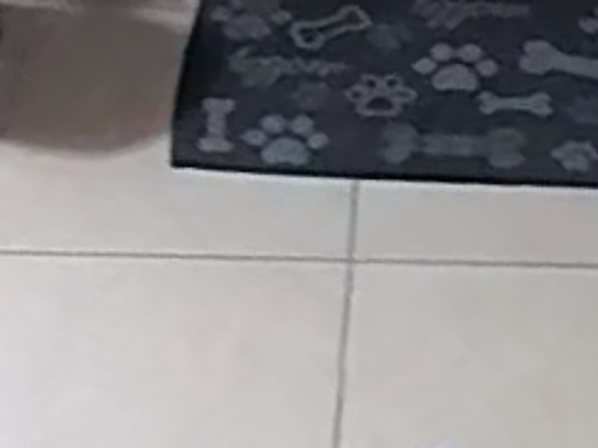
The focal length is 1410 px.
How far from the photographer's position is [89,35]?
1700mm

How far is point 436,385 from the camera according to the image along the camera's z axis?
136.2 centimetres

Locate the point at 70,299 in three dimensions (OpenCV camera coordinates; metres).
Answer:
(-0.237, 0.077, 1.463)

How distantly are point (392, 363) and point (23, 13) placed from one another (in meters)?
0.66

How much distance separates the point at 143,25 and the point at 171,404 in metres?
0.52

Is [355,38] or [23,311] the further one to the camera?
[355,38]

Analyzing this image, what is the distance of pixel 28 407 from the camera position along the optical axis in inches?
55.58

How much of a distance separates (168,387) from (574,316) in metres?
0.41

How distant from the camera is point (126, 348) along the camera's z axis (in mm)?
1424

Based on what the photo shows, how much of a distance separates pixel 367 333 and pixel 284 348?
8.4 centimetres

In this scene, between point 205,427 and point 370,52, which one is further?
point 370,52

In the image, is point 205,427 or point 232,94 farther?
point 232,94

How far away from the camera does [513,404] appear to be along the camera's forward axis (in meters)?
1.35

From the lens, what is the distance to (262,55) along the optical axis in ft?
5.29

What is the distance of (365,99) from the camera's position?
1.57 m

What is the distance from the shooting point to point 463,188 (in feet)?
4.91

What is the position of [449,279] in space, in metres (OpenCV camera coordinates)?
(0.153, 0.056, 1.437)

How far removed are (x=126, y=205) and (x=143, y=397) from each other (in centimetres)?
23.1

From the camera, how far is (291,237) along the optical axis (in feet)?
4.81

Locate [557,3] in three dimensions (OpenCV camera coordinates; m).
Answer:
(0.305, -0.260, 1.647)

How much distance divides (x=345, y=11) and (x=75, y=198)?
1.287 ft
